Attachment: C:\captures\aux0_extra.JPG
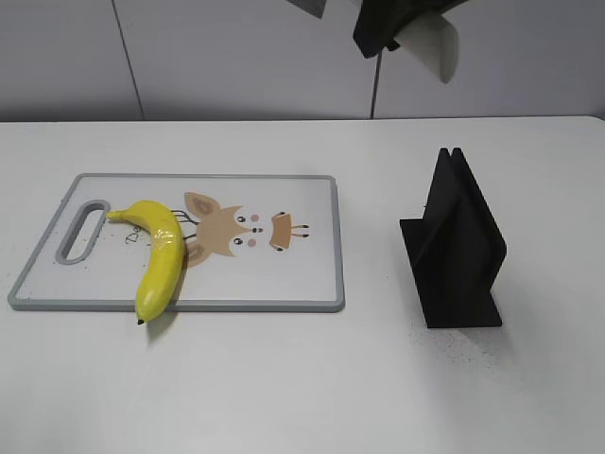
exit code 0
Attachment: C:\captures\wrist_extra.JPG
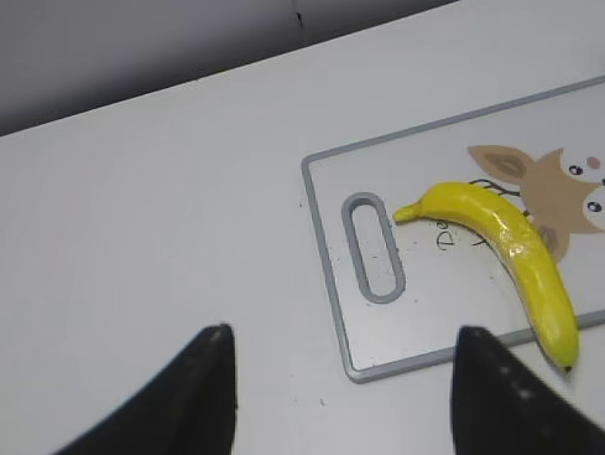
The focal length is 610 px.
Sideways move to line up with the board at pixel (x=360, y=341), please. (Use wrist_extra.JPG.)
right: 19 mm
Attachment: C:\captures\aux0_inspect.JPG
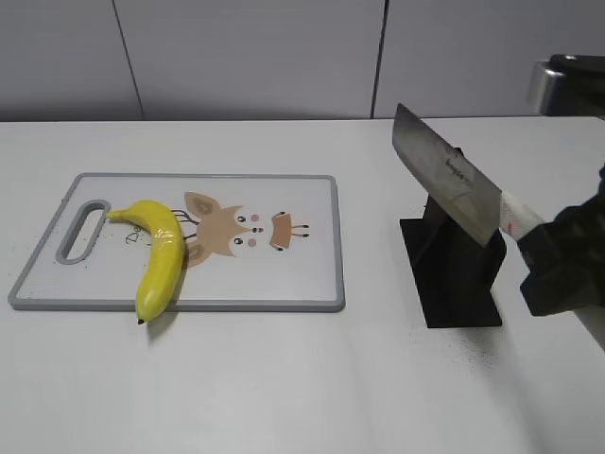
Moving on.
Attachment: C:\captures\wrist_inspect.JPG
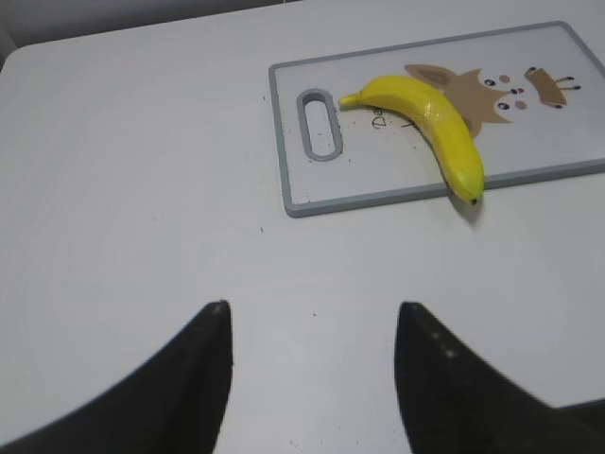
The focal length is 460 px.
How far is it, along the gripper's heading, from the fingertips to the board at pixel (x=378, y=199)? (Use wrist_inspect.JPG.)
311 mm
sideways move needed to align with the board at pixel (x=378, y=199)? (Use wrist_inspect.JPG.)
right: 64 mm
